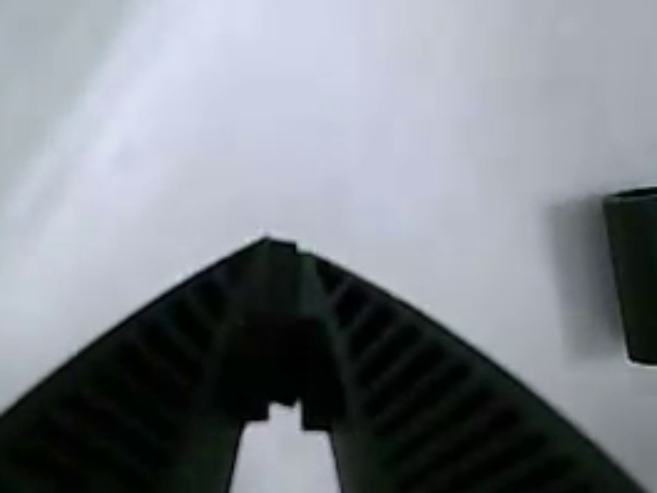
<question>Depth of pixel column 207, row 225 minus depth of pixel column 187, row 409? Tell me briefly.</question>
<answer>12.6 cm farther.</answer>
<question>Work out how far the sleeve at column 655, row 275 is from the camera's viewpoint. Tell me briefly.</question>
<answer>Maybe 22.3 cm.</answer>
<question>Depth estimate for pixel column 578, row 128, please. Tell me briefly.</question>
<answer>23.5 cm from the camera.</answer>
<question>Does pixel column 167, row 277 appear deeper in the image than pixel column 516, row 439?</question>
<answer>yep</answer>
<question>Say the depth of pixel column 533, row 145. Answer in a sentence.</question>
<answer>The depth is 23.5 cm.</answer>
